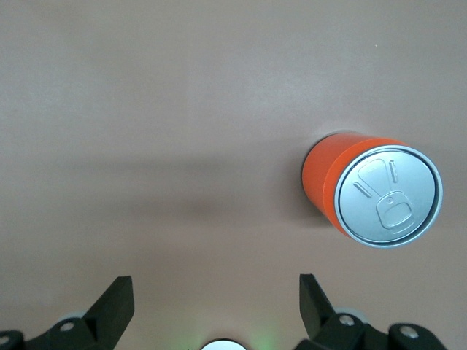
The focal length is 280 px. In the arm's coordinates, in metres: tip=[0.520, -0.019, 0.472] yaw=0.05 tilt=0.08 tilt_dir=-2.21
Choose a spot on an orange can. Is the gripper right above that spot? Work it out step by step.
Orange can: pixel (376, 187)
Where the gripper would land: (239, 164)
Offset right in the image ≈ 0.216 m
Offset up in the image ≈ -0.010 m
Image right, in the arm's axes = (cos(yaw), sin(yaw)) = (cos(0.05), sin(0.05)) = (0.999, 0.050)
Image up, in the arm's axes = (-sin(yaw), cos(yaw)) = (-0.050, 0.999)
Move = offset right · image right + offset up · image up = 0.216 · (0.999, 0.050) + (-0.010) · (-0.050, 0.999) = (0.216, 0.001) m
New position = tip + move = (0.520, -0.019) + (0.216, 0.001) = (0.736, -0.018) m
Distance to move = √(0.216² + 0.001²) = 0.216 m
Lined up (within 0.02 m)? 0.216 ≥ 0.02, so no
